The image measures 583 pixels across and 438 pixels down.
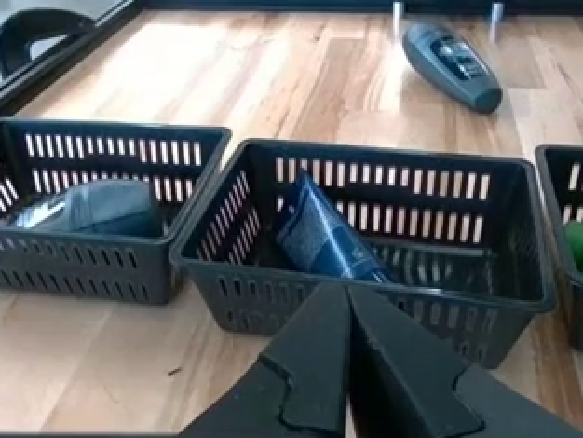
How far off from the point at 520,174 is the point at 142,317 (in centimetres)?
20.8

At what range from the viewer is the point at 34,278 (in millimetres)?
314

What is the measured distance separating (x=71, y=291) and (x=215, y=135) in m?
0.120

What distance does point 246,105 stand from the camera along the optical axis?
0.519m

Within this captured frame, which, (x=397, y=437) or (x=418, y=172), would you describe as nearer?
(x=397, y=437)

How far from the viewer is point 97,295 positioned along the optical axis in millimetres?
315

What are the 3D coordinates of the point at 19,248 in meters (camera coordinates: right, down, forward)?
(-0.134, 0.015, 0.297)

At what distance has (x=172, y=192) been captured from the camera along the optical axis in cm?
38.0

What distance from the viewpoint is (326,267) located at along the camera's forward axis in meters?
0.298

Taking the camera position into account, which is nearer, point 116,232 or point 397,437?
point 397,437

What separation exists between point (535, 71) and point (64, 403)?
0.482 metres

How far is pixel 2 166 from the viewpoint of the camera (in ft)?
1.249

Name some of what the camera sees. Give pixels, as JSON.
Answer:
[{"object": "black trays", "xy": [356, 232]}]

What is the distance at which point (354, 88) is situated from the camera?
0.538 m

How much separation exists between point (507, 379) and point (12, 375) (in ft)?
0.744

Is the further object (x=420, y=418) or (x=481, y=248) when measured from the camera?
(x=481, y=248)

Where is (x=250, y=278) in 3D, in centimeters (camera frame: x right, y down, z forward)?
(-1.7, 2.5, 25.4)

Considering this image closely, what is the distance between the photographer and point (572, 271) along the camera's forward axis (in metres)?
0.243
